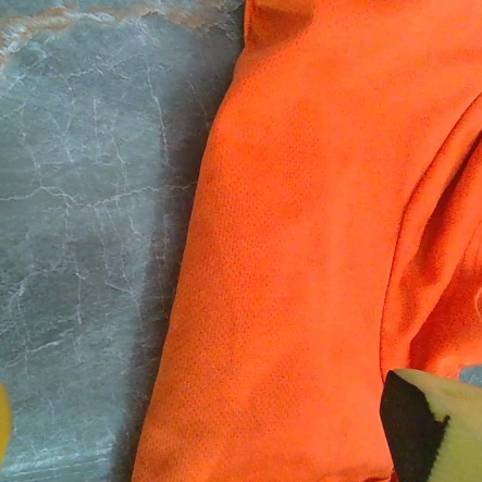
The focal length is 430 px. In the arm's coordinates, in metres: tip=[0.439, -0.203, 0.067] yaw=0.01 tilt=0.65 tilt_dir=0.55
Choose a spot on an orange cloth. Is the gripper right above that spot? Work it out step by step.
Orange cloth: pixel (373, 148)
Going straight down, the gripper lands at: (108, 326)
Offset right in the picture: about 0.108 m
Offset up in the picture: about 0.056 m
Picture right, in the arm's axes = (cos(yaw), sin(yaw)) = (cos(0.01), sin(0.01)) = (1.000, 0.010)
Picture up, in the arm's axes = (-sin(yaw), cos(yaw)) = (-0.010, 1.000)
Move = offset right * picture right + offset up * picture up = 0.108 * (1.000, 0.010) + 0.056 * (-0.010, 1.000) = (0.107, 0.057) m
Target = tip + move = (0.439, -0.203) + (0.107, 0.057) = (0.546, -0.146) m
Length of the move = sqrt(0.107^2 + 0.057^2) = 0.121 m
Lined up (within 0.02 m)? 0.121 >= 0.02, so no
